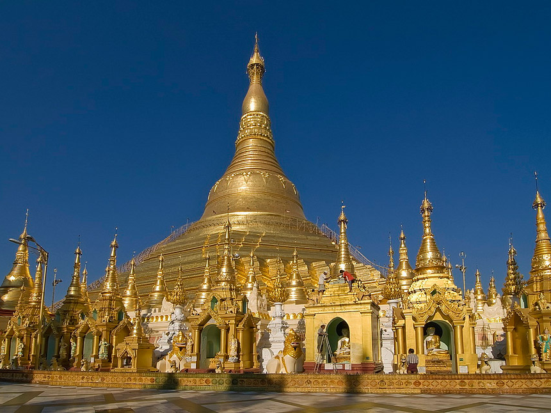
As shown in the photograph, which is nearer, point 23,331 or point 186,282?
point 23,331

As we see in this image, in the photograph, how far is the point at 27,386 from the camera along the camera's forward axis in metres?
18.3

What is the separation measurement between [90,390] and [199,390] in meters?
3.36

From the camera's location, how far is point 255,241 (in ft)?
142

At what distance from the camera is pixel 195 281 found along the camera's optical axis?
39.0 metres

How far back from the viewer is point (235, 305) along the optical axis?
23.7m

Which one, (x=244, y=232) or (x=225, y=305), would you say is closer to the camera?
(x=225, y=305)

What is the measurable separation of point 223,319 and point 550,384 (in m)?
13.3

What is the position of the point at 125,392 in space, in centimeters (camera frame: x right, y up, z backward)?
(-447, -553, -1569)

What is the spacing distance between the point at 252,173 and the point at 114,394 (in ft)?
124

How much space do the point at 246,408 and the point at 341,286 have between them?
1108 cm

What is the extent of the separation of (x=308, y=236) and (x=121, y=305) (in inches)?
828

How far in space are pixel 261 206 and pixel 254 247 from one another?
24.7 ft

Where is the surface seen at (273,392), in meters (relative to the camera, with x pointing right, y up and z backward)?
(-0.06, -5.42, -15.37)

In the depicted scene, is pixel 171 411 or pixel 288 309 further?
pixel 288 309

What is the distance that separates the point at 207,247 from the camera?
142ft

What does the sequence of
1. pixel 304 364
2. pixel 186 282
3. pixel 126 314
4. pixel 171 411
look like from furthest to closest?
pixel 186 282, pixel 126 314, pixel 304 364, pixel 171 411

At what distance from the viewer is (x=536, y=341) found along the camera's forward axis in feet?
68.0

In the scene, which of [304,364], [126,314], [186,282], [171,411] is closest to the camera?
[171,411]

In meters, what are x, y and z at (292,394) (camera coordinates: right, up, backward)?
(0.49, -5.32, -14.97)

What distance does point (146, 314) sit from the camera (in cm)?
3109

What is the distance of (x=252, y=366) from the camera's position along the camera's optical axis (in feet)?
76.5

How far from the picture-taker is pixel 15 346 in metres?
31.9
